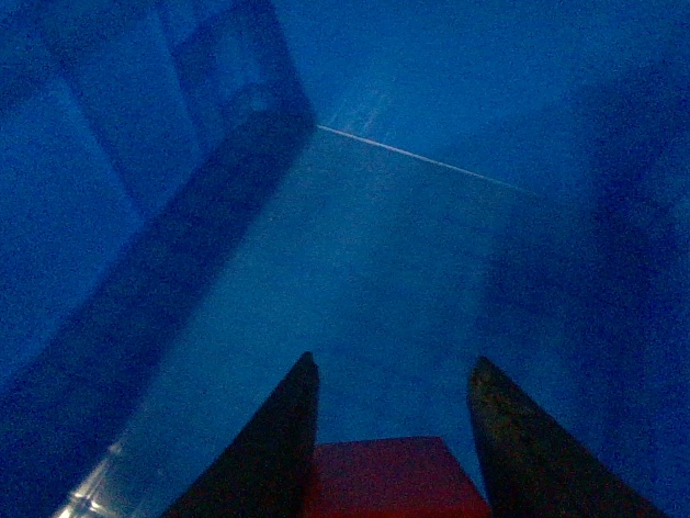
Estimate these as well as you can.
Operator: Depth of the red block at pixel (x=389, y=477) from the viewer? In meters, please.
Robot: About 0.077m
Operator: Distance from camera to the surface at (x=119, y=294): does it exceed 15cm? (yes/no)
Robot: Yes
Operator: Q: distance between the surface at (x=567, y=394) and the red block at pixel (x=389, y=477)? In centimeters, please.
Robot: About 21.0cm
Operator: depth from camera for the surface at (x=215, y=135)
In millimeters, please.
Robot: About 326mm
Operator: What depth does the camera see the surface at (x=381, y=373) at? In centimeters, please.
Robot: About 24.9cm
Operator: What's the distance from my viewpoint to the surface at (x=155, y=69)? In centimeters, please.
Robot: About 25.2cm
